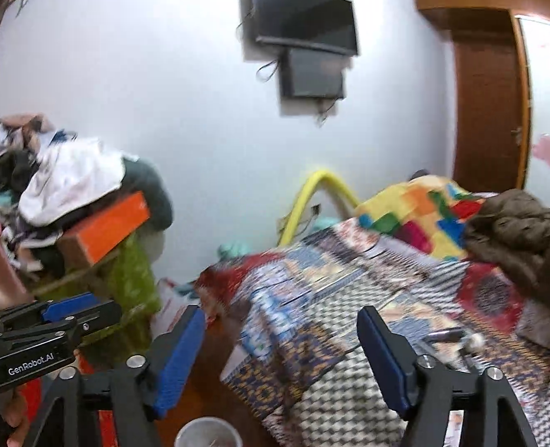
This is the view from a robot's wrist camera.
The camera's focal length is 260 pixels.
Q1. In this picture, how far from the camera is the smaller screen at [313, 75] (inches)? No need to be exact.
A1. Approx. 48 inches

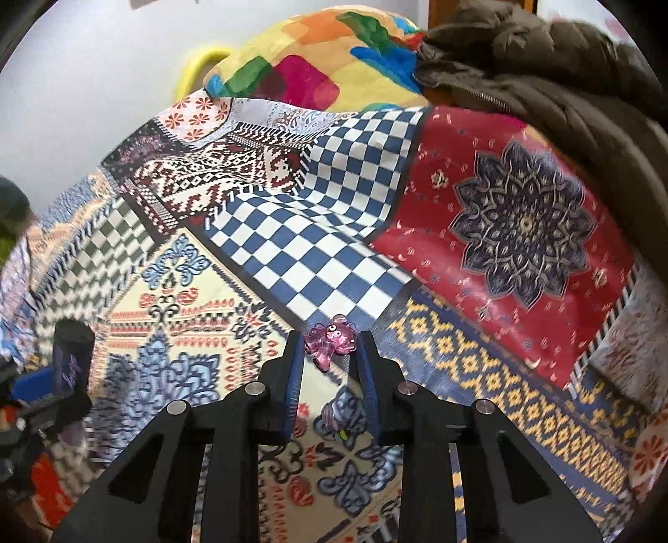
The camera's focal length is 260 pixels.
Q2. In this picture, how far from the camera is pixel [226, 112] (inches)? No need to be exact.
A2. Approx. 15 inches

